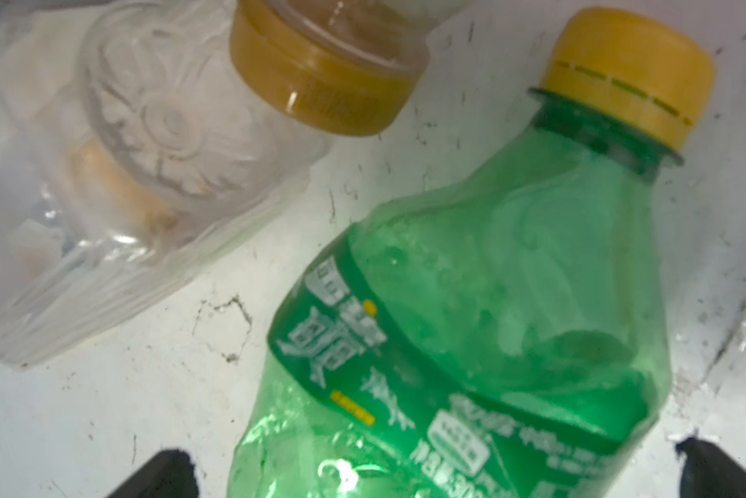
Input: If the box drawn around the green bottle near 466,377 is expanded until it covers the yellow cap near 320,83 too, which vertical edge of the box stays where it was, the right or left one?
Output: right
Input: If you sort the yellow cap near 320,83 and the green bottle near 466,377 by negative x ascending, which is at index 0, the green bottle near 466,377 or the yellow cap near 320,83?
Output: the green bottle
